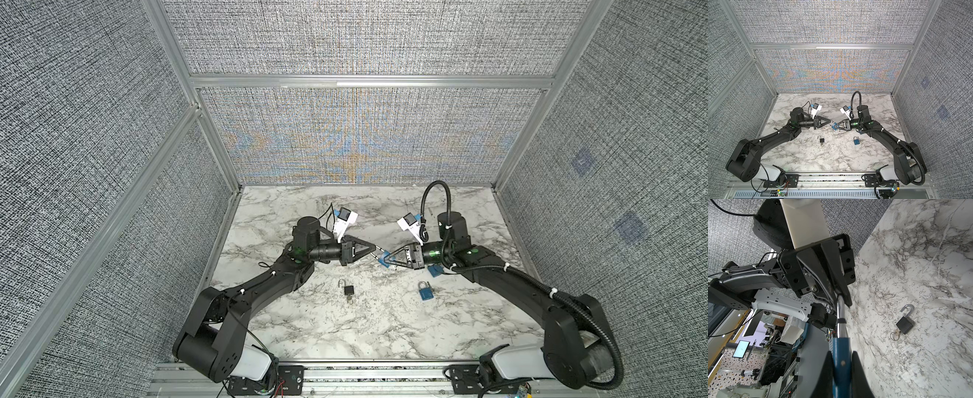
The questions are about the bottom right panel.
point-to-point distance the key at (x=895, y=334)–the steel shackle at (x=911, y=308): 2.9 inches
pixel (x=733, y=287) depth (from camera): 12.4 inches
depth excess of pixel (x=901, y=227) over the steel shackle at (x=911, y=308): 5.3 inches
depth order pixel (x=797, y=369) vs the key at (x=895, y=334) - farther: pixel (x=797, y=369)
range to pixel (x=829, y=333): 21.8 inches
